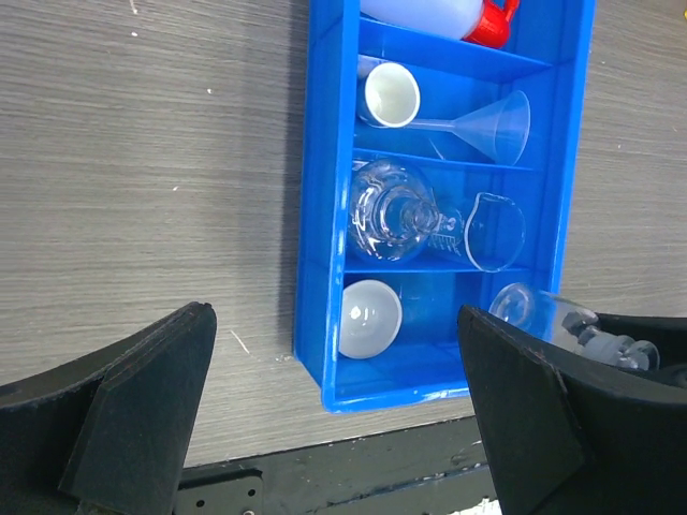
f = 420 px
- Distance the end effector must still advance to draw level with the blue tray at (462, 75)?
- 275 mm
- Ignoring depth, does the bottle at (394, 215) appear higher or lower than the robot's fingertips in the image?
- higher
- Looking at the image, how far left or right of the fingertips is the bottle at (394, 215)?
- right by 40 mm
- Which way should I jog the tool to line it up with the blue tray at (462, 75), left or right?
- right
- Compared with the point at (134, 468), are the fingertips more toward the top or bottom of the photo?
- top
